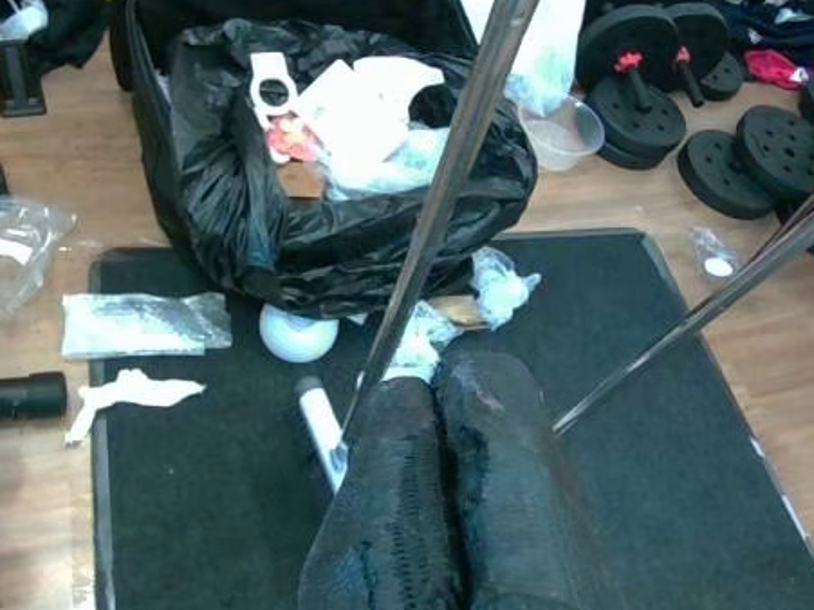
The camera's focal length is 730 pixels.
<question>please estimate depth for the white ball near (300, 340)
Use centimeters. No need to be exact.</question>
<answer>Its depth is about 90 cm.</answer>
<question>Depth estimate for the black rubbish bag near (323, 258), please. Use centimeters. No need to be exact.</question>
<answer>Around 87 cm.</answer>
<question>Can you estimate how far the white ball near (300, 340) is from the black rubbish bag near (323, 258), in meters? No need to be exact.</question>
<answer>approx 0.11 m</answer>
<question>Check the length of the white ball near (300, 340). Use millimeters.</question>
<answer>Around 90 mm, longest side.</answer>
